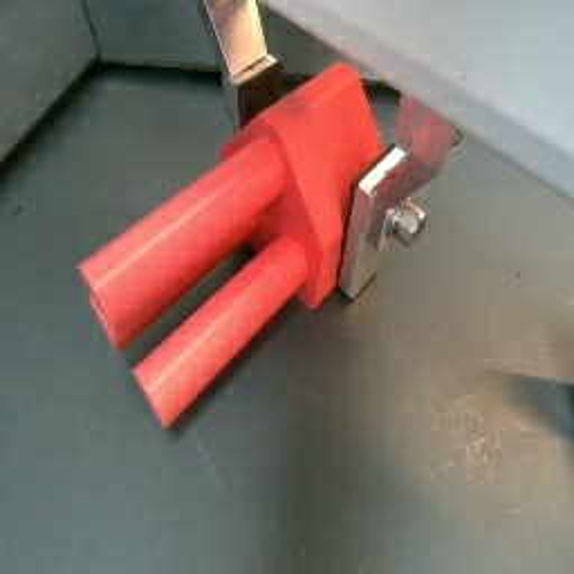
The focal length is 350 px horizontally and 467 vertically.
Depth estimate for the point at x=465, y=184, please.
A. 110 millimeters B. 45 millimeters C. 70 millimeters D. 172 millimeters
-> D
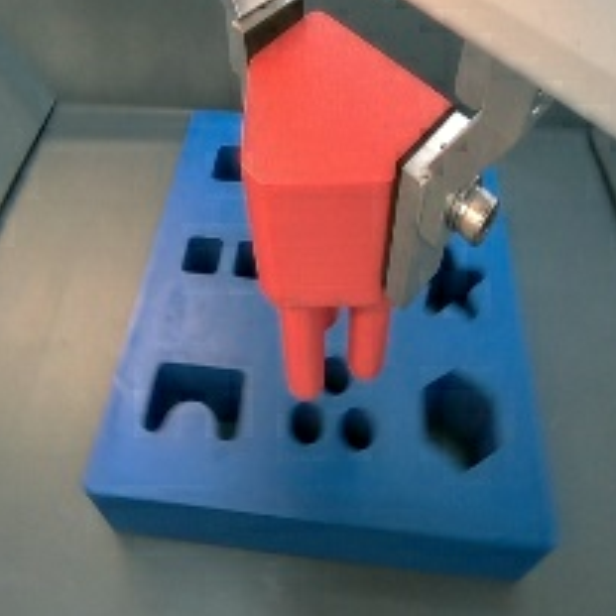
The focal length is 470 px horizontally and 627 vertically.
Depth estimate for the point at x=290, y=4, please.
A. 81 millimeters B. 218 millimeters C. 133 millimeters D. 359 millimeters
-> C
